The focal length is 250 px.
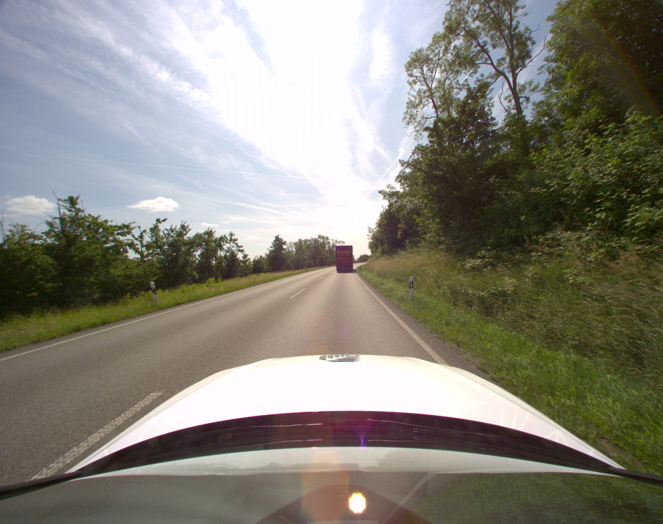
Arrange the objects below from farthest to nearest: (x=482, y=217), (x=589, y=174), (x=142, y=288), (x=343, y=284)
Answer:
1. (x=142, y=288)
2. (x=343, y=284)
3. (x=482, y=217)
4. (x=589, y=174)

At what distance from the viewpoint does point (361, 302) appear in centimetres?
929

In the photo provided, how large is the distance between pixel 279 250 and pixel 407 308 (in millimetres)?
71003

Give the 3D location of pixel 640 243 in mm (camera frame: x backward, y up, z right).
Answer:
(-5367, 369, 6584)

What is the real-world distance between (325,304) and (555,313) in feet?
20.5

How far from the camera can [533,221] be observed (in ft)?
27.3

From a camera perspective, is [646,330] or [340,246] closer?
[646,330]

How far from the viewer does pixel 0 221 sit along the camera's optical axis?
46.4ft

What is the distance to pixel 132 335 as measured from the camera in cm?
556

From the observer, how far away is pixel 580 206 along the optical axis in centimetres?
698

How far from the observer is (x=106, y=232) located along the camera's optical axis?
68.8ft

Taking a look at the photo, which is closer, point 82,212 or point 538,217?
point 538,217

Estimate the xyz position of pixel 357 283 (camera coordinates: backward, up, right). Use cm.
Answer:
(-1791, -160, 154)

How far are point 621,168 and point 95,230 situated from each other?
32.4m

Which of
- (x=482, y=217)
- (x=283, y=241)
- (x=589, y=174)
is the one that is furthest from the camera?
(x=283, y=241)

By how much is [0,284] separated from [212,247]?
85.6 feet

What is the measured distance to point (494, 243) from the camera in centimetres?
1014

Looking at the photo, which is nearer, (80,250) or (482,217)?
(482,217)

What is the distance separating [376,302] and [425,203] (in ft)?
39.3

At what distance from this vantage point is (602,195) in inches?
252

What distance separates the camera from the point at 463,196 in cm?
1324

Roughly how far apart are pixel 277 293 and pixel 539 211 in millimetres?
11619

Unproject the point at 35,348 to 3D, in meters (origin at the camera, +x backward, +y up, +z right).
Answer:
(-4.96, -1.74, -6.01)
